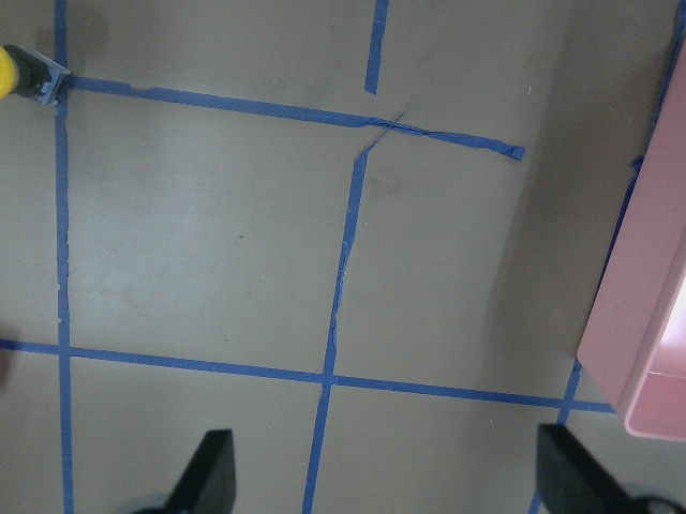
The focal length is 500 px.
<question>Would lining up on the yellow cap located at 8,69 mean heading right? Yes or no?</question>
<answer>No.</answer>
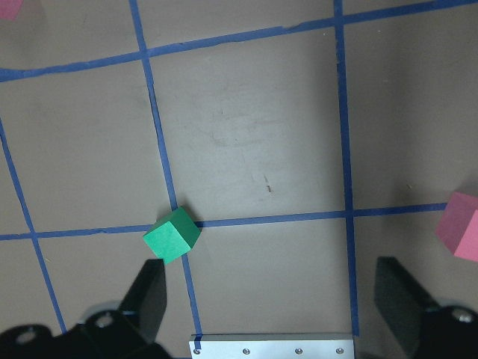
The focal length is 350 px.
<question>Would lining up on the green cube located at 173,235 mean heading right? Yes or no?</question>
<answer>No.</answer>
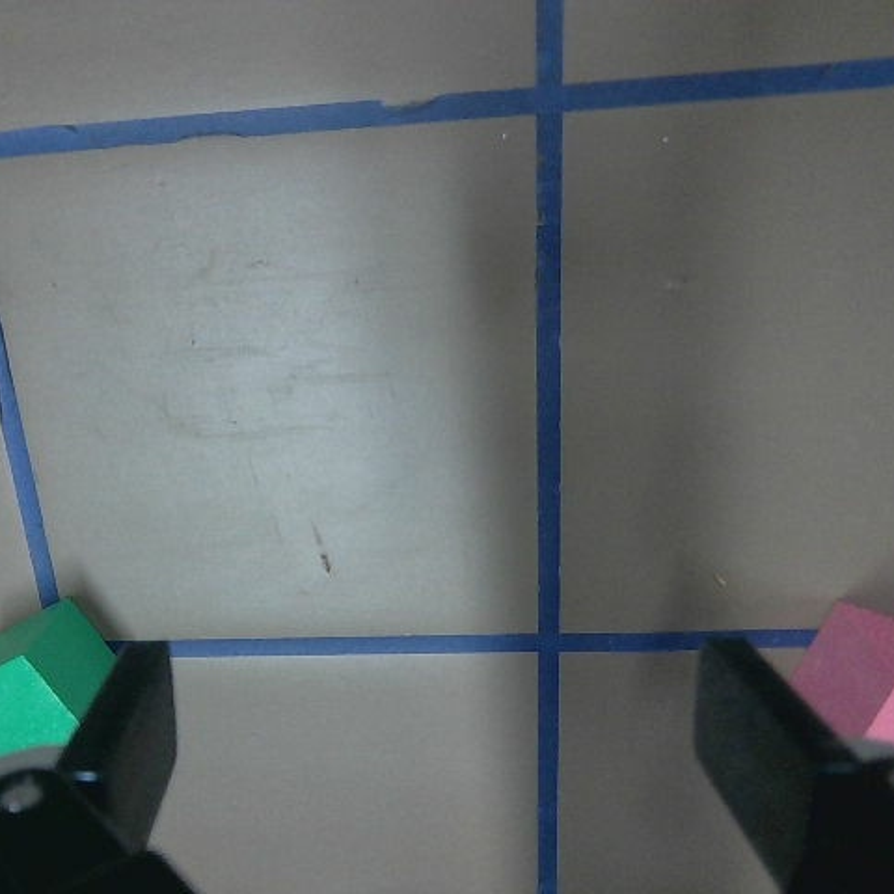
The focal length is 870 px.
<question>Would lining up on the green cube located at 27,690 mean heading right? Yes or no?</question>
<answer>No.</answer>
